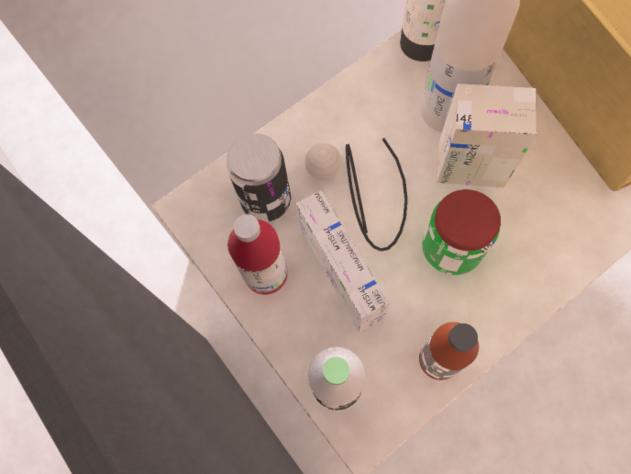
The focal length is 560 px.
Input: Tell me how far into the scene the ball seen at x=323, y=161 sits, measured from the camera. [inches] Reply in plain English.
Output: From where the picture was taken, the ball seen at x=323, y=161 is about 33 inches away.
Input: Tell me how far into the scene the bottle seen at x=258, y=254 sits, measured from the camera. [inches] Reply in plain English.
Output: From where the picture was taken, the bottle seen at x=258, y=254 is about 27 inches away.
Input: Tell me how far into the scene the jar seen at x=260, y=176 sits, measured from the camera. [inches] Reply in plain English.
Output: From where the picture was taken, the jar seen at x=260, y=176 is about 29 inches away.
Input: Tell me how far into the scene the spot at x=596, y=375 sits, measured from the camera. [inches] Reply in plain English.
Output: From where the picture was taken, the spot at x=596, y=375 is about 60 inches away.
